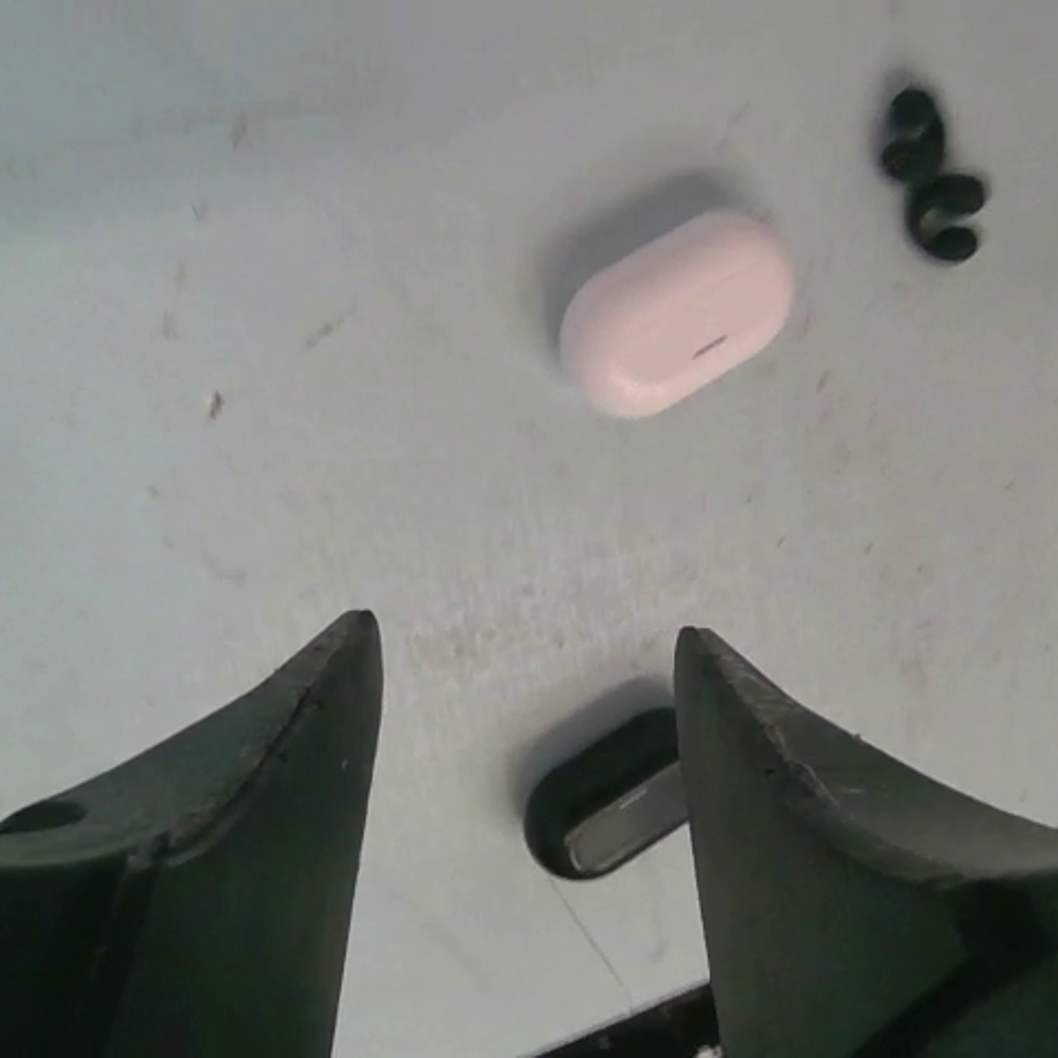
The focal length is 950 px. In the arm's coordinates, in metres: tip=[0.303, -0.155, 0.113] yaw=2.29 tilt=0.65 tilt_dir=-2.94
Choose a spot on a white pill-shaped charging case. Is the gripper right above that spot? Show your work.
White pill-shaped charging case: pixel (686, 307)
Where the gripper would land: (381, 469)
Offset right in the image ≈ 0.075 m
Offset up in the image ≈ 0.041 m
Image right, in the arm's axes = (cos(yaw), sin(yaw)) = (cos(2.29), sin(2.29)) = (-0.659, 0.752)
Image up, in the arm's axes = (-sin(yaw), cos(yaw)) = (-0.752, -0.659)
Move = offset right · image right + offset up · image up = 0.075 · (-0.659, 0.752) + 0.041 · (-0.752, -0.659) = (-0.080, 0.029) m
Goal = tip + move = (0.303, -0.155) + (-0.080, 0.029) = (0.223, -0.126) m
Length of the move = √((-0.080)² + 0.029²) = 0.085 m
Lined up (within 0.02 m)? 0.085 ≥ 0.02, so no
